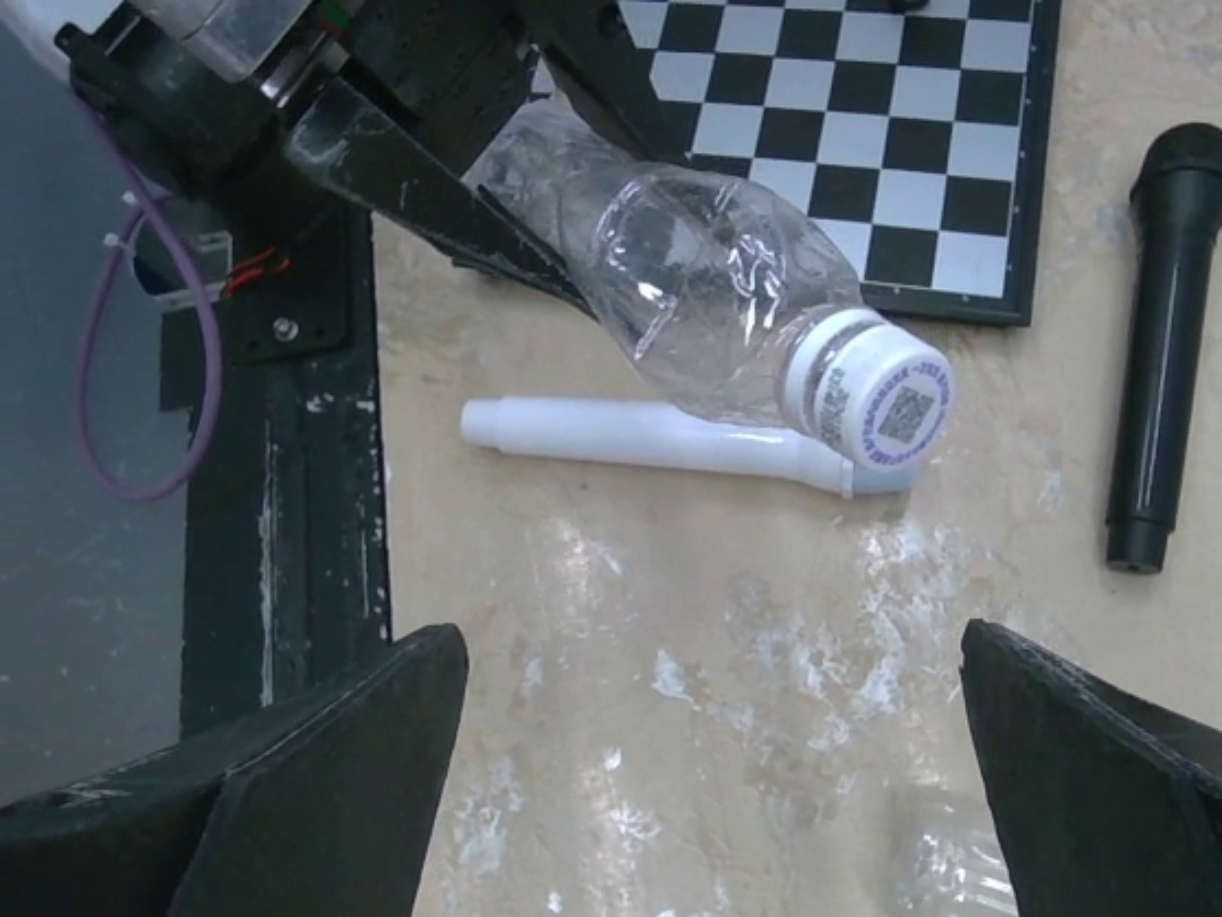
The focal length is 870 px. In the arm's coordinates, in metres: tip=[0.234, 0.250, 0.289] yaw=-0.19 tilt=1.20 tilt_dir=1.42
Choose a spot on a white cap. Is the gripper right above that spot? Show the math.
White cap: at (874, 406)
Going straight down, the gripper lands at: (773, 761)
Offset right in the picture ~ 0.032 m
Offset up in the picture ~ 0.051 m
Picture right, in the arm's axes = (cos(yaw), sin(yaw)) = (cos(-0.19), sin(-0.19)) = (0.982, -0.189)
Picture up, in the arm's axes = (-sin(yaw), cos(yaw)) = (0.189, 0.982)
Move = offset right * picture right + offset up * picture up = 0.032 * (0.982, -0.189) + 0.051 * (0.189, 0.982) = (0.041, 0.044) m
New position = tip + move = (0.234, 0.250) + (0.041, 0.044) = (0.275, 0.294) m
Distance to move = sqrt(0.041**2 + 0.044**2) = 0.060 m
Lined up (within 0.02 m)? 0.060 >= 0.02, so no
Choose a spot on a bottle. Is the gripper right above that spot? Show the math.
Bottle: at (725, 295)
Going straight down, the gripper lands at: (773, 761)
Offset right in the picture ~ 0.000 m
Offset up in the picture ~ 0.088 m
Picture right, in the arm's axes = (cos(yaw), sin(yaw)) = (cos(-0.19), sin(-0.19)) = (0.982, -0.189)
Picture up, in the arm's axes = (-sin(yaw), cos(yaw)) = (0.189, 0.982)
Move = offset right * picture right + offset up * picture up = 0.000 * (0.982, -0.189) + 0.088 * (0.189, 0.982) = (0.017, 0.086) m
New position = tip + move = (0.234, 0.250) + (0.017, 0.086) = (0.251, 0.336) m
Distance to move = sqrt(0.017**2 + 0.086**2) = 0.088 m
Lined up (within 0.02 m)? 0.088 >= 0.02, so no
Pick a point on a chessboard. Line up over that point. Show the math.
Chessboard: at (900, 126)
Going straight down, the gripper lands at: (773, 761)
Offset right in the picture ~ 0.077 m
Offset up in the picture ~ 0.337 m
Picture right, in the arm's axes = (cos(yaw), sin(yaw)) = (cos(-0.19), sin(-0.19)) = (0.982, -0.189)
Picture up, in the arm's axes = (-sin(yaw), cos(yaw)) = (0.189, 0.982)
Move = offset right * picture right + offset up * picture up = 0.077 * (0.982, -0.189) + 0.337 * (0.189, 0.982) = (0.139, 0.316) m
New position = tip + move = (0.234, 0.250) + (0.139, 0.316) = (0.373, 0.566) m
Distance to move = sqrt(0.139**2 + 0.316**2) = 0.345 m
Lined up already (within 0.02 m)? 0.345 >= 0.02, so no
